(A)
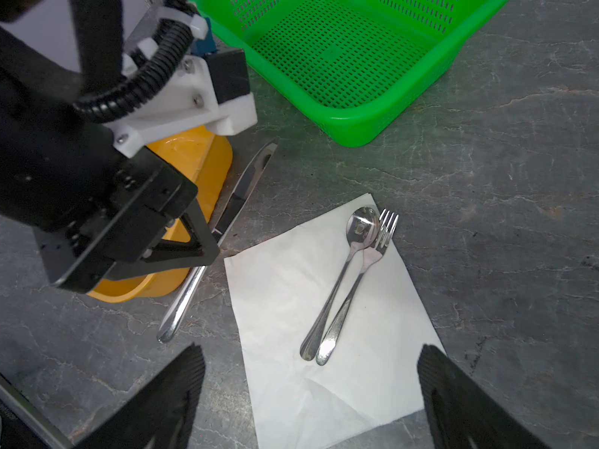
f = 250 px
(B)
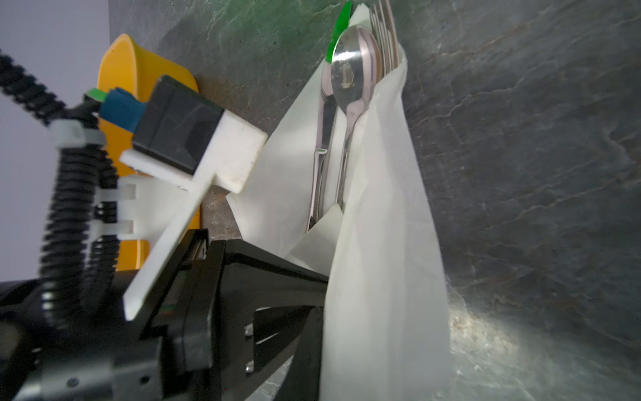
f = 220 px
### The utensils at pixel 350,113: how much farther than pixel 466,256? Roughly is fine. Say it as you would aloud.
three centimetres

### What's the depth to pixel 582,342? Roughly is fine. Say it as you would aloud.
nine centimetres

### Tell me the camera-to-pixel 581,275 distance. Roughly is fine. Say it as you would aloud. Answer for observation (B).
nine centimetres

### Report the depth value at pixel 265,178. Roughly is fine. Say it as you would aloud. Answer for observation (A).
thirty-five centimetres

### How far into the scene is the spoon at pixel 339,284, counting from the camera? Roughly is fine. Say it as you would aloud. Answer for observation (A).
twenty-seven centimetres

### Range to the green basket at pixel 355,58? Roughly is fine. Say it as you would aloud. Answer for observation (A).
thirty-seven centimetres

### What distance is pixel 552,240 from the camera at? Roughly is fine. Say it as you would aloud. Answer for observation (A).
twenty-four centimetres

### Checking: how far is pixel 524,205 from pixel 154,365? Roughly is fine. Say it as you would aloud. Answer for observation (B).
sixteen centimetres

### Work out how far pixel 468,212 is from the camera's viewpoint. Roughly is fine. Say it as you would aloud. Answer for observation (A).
twenty-seven centimetres

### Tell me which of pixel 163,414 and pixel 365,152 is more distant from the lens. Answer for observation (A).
pixel 365,152

